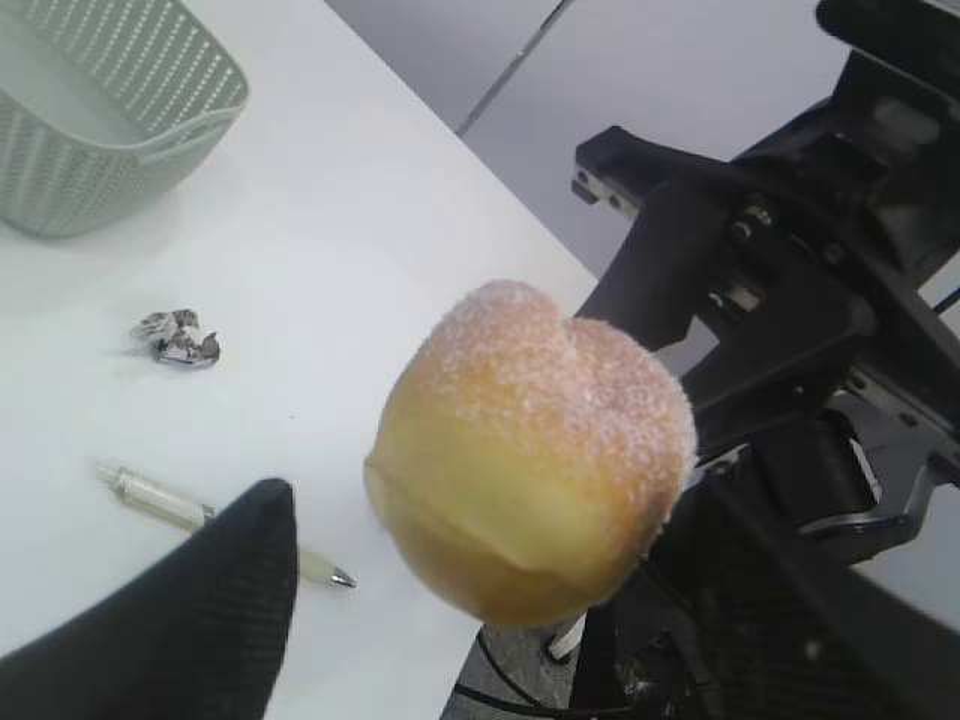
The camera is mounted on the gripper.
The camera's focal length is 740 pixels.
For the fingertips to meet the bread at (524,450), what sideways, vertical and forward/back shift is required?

It's 0.4 cm right, 1.8 cm up and 0.6 cm back.

